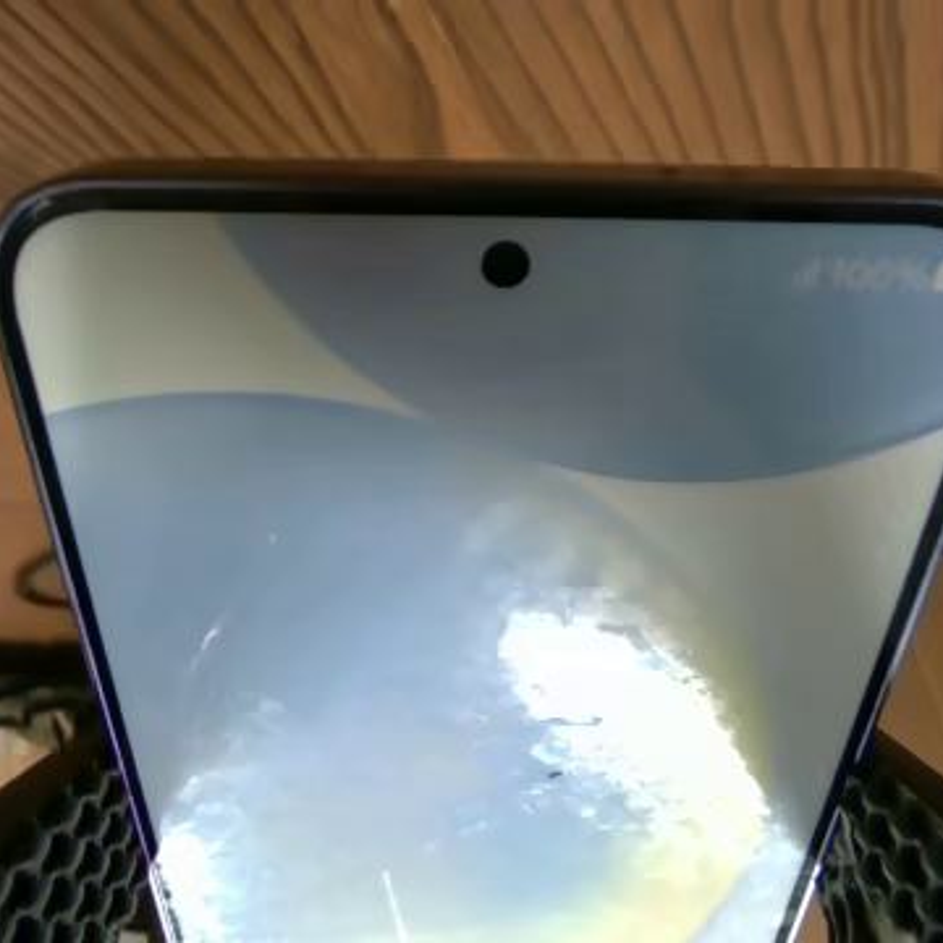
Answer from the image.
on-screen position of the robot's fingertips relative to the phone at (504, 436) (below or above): below
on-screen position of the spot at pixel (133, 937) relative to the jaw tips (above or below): below
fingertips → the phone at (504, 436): 4.5 cm
